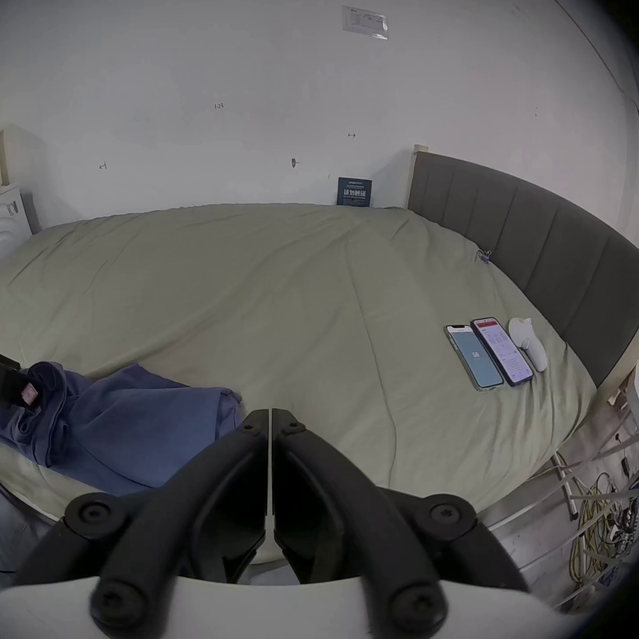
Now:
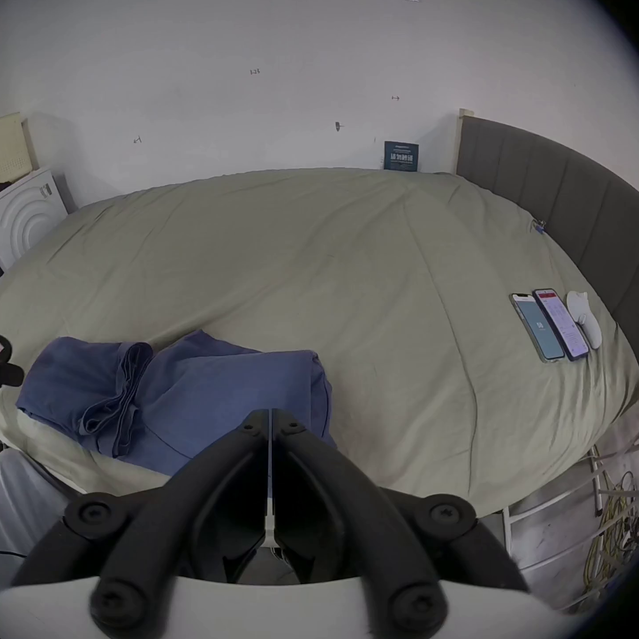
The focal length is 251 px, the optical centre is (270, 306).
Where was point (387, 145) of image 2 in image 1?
[341, 181]
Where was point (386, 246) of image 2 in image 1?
[320, 284]
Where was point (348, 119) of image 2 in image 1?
[303, 155]
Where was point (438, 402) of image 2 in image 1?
[355, 434]
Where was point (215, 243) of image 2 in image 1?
[160, 279]
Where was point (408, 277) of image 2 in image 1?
[337, 315]
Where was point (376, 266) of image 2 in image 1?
[307, 304]
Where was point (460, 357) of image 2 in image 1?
[382, 391]
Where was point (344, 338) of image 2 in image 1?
[266, 375]
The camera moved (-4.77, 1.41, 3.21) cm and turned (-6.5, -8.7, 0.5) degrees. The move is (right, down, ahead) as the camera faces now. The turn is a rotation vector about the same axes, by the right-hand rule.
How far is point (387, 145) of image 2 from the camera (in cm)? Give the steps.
In image 1: (341, 181)
Lens distortion: too large to triangulate
Depth ≈ 93.3 cm
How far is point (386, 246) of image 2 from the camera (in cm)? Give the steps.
In image 1: (320, 284)
Lens distortion: too large to triangulate
Depth ≈ 44.5 cm
